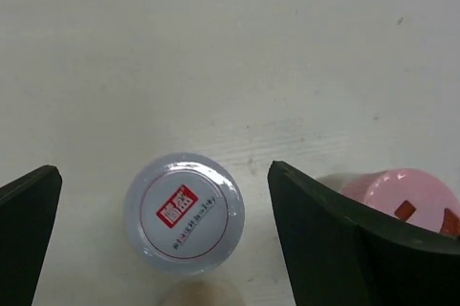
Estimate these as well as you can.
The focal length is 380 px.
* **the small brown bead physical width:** Not visible.
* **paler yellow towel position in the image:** No paler yellow towel in this image.
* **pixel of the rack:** Not in frame.
